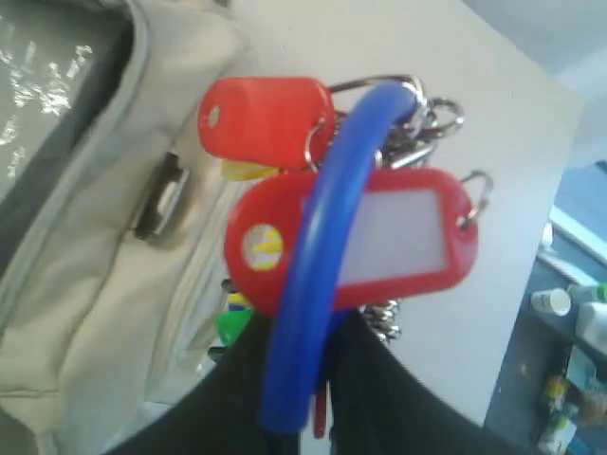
I'd like to know which is nearer the camera: the spot at (x=461, y=293) or the spot at (x=578, y=280).
the spot at (x=461, y=293)
I want to know how far the spot at (x=162, y=184) is from the camera.
~25.0 cm
Of the spot at (x=119, y=228) and the spot at (x=487, y=370), which is a longer way from the camera?
the spot at (x=487, y=370)
Find the distance between the spot at (x=432, y=269) and the camera.
~9.0 cm
I need to know: is the spot at (x=479, y=173) over 40 cm from the camera? Write 1 for yes and 0 for no.
1
Determine the distance from the spot at (x=461, y=293) to the spot at (x=479, y=173).
~14.0 cm
